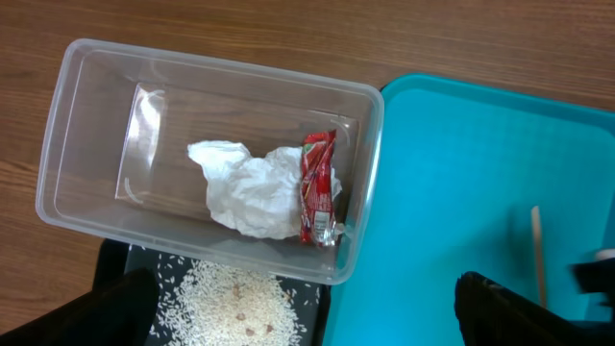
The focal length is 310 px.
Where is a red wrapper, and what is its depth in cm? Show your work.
Location: (317, 153)
Opposite edges: (317, 134), (317, 244)
Size in pixels = 244 - 134 = 110 px
Actual size ≈ 12.6 cm
Depth = focal length * actual size / size in pixels = 310 * 12.6 / 110 = 35.5 cm
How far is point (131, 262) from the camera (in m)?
0.395
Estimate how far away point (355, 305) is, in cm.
37.3
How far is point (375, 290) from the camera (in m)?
0.372
